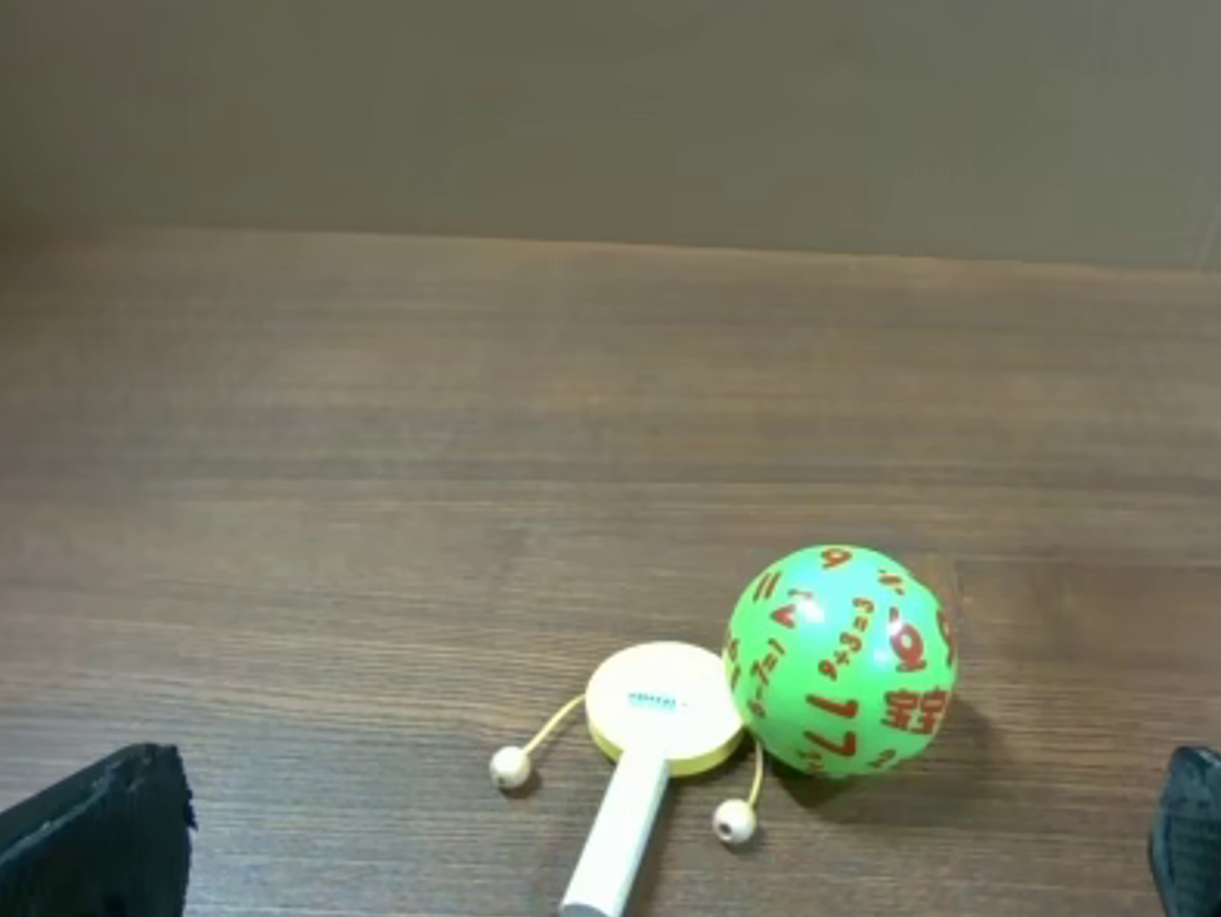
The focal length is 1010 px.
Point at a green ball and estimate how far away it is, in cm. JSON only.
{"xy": [838, 639], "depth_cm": 26.3}
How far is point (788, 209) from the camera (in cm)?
61.0
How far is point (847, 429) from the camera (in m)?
0.458
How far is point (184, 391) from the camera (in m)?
0.480
